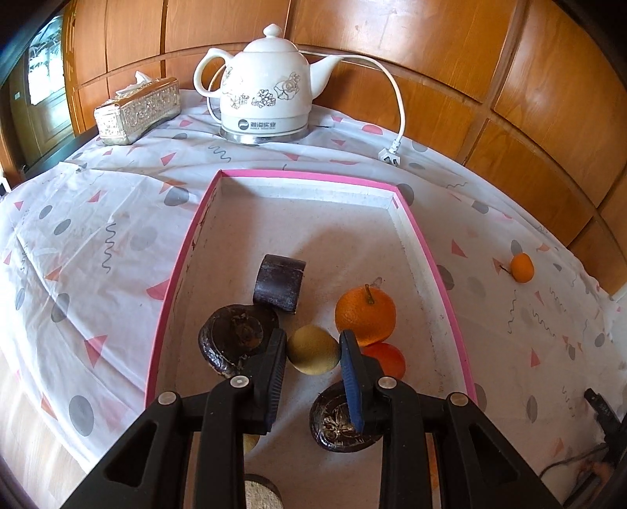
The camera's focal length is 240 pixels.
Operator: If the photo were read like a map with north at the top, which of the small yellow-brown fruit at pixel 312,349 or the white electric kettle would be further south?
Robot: the small yellow-brown fruit
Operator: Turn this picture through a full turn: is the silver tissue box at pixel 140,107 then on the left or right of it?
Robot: left
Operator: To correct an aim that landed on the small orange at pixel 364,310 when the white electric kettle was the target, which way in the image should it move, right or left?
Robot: left
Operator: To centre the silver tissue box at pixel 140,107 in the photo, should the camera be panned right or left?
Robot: left
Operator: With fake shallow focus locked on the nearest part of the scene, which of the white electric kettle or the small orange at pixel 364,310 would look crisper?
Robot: the small orange
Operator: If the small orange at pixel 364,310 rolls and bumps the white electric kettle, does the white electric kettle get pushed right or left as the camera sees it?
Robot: left
